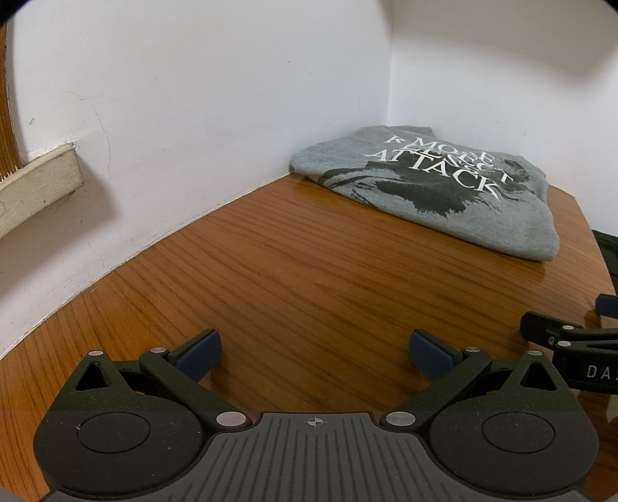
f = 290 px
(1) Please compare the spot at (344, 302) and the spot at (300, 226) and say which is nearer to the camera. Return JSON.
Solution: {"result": "spot at (344, 302)"}
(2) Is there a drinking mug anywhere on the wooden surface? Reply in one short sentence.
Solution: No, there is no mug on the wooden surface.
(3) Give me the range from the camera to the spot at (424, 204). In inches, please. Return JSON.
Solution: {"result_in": 10.9}
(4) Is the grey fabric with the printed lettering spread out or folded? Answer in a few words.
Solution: Folded up
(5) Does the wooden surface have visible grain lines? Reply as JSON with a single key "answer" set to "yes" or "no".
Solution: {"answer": "yes"}
